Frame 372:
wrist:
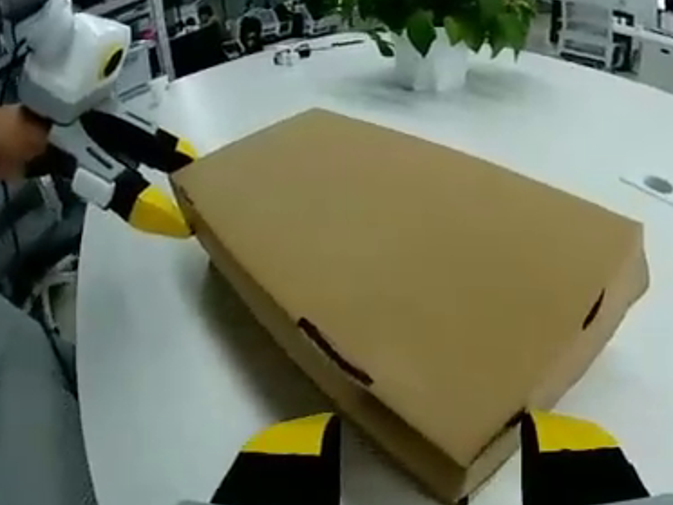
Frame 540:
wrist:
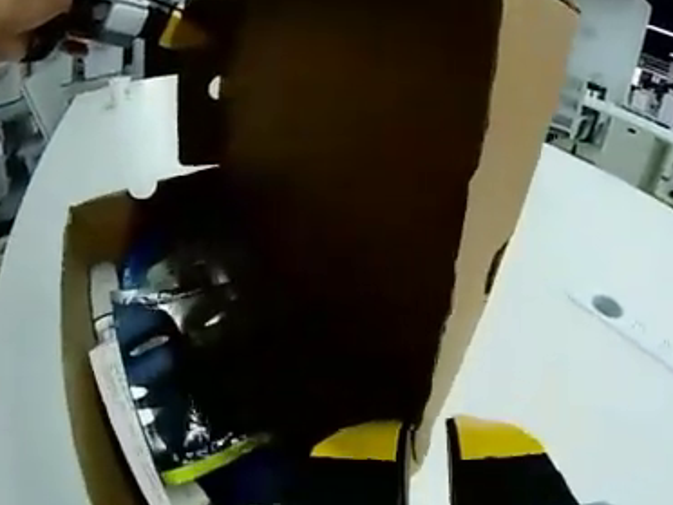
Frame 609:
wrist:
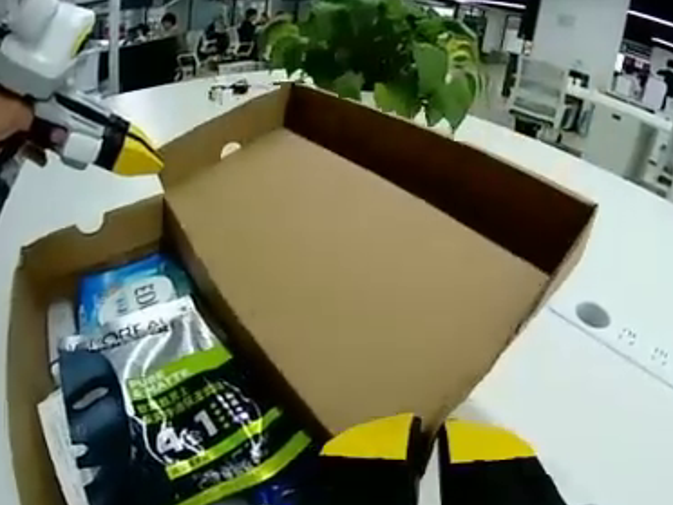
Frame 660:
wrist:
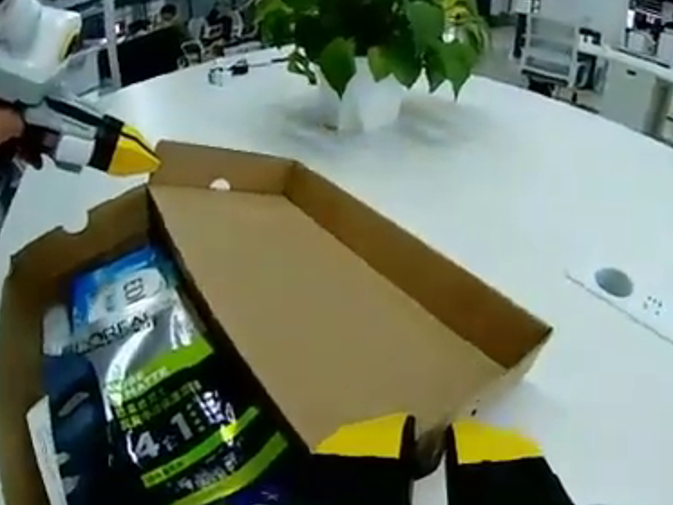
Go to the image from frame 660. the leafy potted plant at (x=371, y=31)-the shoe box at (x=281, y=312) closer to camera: The shoe box.
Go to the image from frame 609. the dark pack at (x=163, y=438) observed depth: 161 mm.
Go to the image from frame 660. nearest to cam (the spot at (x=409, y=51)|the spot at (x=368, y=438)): The spot at (x=368, y=438).
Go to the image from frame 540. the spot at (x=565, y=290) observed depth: 365 mm.
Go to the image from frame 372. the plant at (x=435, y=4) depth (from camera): 508 mm.
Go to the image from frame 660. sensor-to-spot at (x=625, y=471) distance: 156 mm.
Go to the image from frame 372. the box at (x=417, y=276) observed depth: 146 mm.
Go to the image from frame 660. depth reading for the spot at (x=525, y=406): 211 mm.
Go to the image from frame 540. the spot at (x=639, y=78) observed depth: 3857 mm.
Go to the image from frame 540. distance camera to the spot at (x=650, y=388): 243 mm.
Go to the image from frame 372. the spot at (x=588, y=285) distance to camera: 125 mm.
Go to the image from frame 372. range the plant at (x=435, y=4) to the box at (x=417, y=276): 558 mm.
